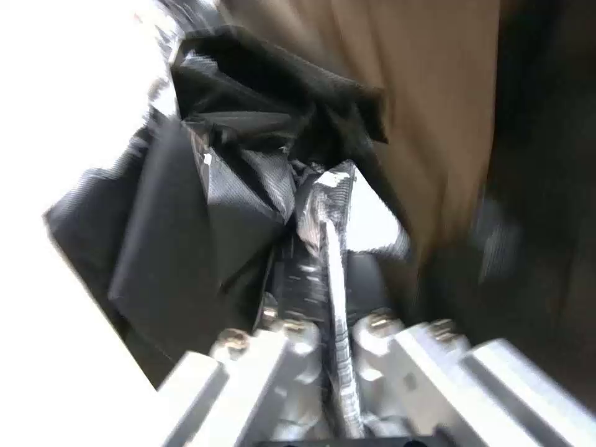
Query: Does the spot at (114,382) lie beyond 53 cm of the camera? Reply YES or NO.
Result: NO
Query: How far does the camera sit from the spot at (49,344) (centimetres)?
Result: 24.0
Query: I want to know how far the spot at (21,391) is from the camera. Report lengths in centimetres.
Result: 23.3
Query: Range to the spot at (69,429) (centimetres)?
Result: 24.3
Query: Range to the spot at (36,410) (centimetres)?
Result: 23.6
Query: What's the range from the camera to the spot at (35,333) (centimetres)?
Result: 23.7
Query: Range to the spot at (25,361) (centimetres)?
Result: 23.4
